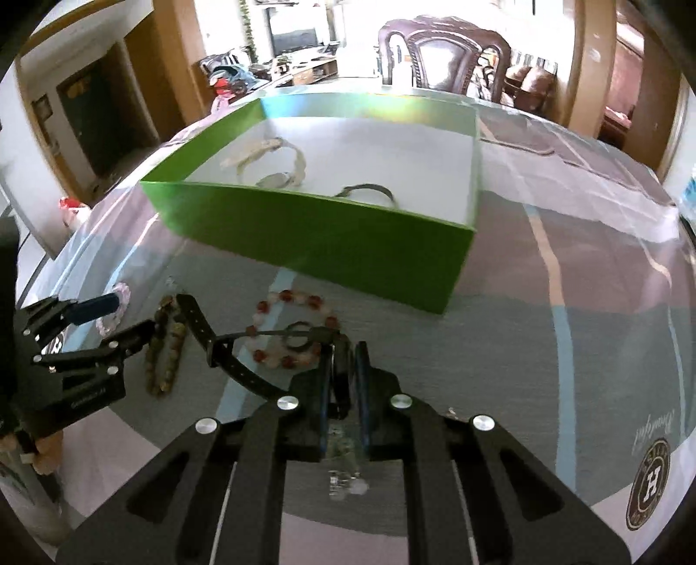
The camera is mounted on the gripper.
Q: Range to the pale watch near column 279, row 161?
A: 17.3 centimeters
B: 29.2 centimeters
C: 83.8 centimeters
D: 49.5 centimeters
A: B
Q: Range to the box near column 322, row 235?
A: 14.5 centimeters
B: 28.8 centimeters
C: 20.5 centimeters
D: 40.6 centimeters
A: A
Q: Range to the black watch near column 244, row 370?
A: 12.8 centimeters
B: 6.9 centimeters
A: A
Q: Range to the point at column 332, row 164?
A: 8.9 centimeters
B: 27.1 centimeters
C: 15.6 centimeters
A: B
